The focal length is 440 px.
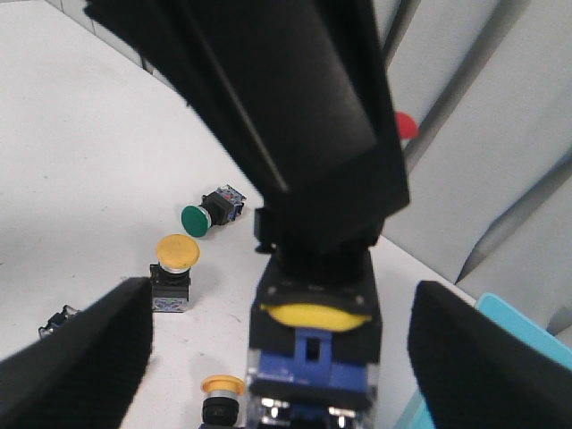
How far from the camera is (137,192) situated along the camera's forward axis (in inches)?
21.22

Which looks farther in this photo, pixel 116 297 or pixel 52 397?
pixel 116 297

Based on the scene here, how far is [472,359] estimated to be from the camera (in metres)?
0.08

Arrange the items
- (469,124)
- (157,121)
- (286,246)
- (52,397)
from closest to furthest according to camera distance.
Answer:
1. (52,397)
2. (286,246)
3. (469,124)
4. (157,121)

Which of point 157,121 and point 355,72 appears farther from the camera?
point 157,121

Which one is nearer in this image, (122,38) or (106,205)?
(122,38)

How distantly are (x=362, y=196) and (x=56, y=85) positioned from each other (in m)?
0.68

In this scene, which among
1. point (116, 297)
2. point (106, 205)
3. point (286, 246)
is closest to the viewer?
point (116, 297)

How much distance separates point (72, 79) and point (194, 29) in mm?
682

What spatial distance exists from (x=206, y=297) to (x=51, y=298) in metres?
0.14

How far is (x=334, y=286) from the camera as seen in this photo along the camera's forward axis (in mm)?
116

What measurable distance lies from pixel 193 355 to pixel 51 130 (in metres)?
0.36

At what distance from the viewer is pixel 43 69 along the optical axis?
2.184 ft

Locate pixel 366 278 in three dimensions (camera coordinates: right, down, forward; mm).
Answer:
(24, 21, 127)

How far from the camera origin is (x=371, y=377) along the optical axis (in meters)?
0.12

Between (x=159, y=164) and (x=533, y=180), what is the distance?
0.44 m

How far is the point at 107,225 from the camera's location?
0.49 metres

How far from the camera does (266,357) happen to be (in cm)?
12.2

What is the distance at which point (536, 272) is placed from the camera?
0.50 meters

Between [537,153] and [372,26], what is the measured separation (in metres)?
0.43

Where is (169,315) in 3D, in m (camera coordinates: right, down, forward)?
(-0.112, 0.109, 0.434)

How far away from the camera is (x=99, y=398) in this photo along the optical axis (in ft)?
0.28

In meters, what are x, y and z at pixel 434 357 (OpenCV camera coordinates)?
(0.034, 0.035, 0.101)
